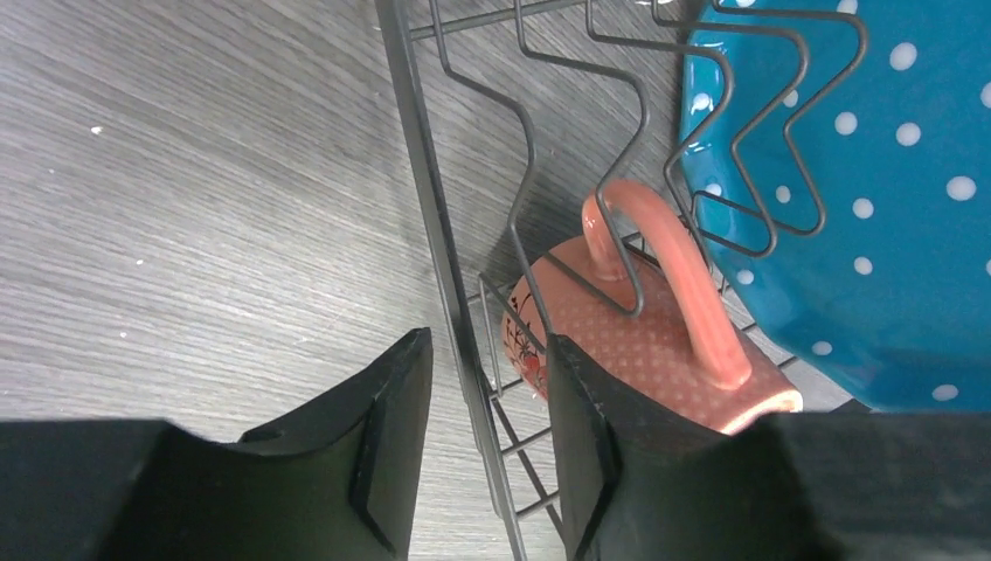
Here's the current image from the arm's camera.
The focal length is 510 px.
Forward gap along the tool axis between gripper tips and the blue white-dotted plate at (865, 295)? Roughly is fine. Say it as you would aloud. forty-two millimetres
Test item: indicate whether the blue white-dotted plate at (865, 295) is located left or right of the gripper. right
